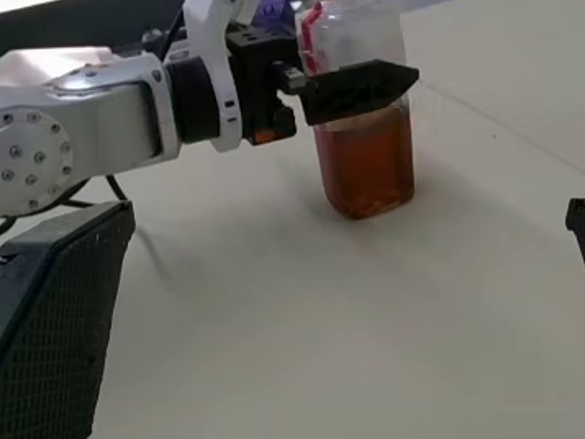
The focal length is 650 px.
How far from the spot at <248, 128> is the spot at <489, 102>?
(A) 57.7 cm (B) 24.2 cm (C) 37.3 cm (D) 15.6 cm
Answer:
B
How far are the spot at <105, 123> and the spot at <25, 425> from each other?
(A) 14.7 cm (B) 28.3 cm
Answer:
B
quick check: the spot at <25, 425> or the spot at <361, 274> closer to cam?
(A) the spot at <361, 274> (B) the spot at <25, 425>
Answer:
B
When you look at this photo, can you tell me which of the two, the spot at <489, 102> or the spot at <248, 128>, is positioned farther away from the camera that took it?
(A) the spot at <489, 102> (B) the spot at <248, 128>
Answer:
A
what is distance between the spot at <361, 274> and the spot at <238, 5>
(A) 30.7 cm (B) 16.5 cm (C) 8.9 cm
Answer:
B
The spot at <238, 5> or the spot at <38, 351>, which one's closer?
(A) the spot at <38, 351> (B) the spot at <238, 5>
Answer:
A
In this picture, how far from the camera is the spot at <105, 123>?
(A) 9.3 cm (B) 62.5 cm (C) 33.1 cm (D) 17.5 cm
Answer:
C
